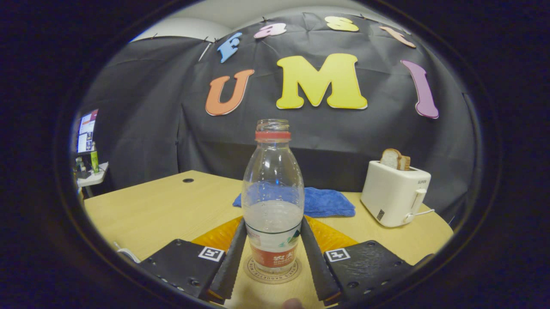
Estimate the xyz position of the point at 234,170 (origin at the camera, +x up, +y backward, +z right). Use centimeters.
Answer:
(-7.4, -68.3, -21.8)

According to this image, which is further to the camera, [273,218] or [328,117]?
[328,117]

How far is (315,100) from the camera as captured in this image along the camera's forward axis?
0.485 metres

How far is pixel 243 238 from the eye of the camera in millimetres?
108

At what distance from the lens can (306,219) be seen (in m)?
0.128

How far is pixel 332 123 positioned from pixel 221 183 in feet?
1.838

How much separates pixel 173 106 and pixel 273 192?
1.172 metres

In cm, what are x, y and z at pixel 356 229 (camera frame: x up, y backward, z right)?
(-20.7, -25.8, 20.1)

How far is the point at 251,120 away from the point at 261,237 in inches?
23.18

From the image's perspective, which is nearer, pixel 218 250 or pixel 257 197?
pixel 218 250

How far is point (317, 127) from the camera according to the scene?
1.621ft

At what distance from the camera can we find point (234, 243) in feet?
0.276

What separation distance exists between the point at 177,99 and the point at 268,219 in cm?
121.9

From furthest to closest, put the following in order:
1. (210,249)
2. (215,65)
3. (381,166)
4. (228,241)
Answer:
(215,65), (381,166), (228,241), (210,249)

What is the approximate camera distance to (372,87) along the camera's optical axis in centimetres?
36.7

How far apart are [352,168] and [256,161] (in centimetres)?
46.6

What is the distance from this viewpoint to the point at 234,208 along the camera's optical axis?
0.379 meters

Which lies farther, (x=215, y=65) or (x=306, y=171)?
(x=215, y=65)

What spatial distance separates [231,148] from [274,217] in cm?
62.2

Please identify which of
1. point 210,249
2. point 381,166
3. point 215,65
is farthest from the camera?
point 215,65

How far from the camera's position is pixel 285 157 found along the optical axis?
0.369 ft

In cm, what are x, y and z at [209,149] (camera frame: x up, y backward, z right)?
(5.3, -73.9, -39.2)

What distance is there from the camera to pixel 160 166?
0.750 m
